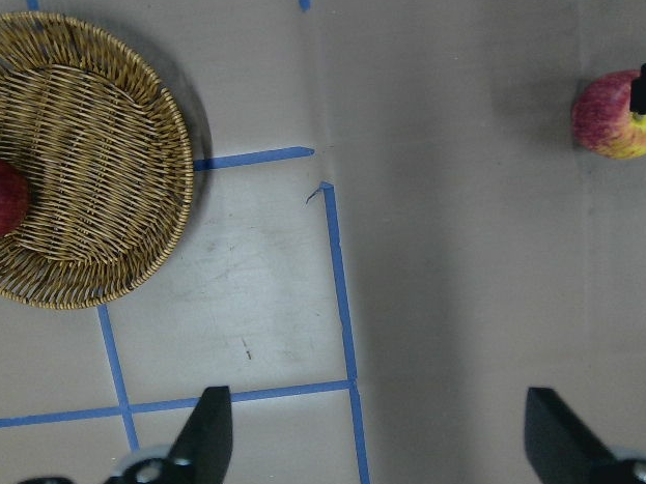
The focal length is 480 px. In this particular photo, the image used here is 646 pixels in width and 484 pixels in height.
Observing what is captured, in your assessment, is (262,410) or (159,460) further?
(262,410)

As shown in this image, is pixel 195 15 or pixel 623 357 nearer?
pixel 195 15

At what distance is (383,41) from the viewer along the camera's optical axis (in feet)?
1.38

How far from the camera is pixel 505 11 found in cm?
41.4

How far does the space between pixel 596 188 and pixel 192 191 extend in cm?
36.8

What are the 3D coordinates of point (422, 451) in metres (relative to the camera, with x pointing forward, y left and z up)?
(0.498, -0.104, -0.218)

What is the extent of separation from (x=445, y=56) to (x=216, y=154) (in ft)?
0.73

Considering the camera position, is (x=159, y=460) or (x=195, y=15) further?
(x=195, y=15)

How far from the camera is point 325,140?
43.8cm

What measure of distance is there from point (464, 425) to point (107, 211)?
1.346ft

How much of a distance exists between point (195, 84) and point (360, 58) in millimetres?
149

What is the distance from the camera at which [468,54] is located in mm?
422

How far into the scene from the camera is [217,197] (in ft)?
1.48

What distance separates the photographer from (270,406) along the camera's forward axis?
0.49 metres

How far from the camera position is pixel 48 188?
445 mm

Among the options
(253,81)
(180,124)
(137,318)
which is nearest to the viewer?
(180,124)

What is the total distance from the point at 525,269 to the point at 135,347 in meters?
0.39

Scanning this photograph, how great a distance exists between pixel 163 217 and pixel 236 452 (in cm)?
25.6

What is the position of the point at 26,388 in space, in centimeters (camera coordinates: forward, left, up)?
(49.0, 30.2, -14.9)

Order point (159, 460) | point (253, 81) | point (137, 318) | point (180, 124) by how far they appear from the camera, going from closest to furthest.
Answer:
point (159, 460) → point (180, 124) → point (253, 81) → point (137, 318)

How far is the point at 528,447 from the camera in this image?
0.14m

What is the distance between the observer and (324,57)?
1.392 ft

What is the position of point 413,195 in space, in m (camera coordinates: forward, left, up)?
(0.446, -0.084, 0.044)
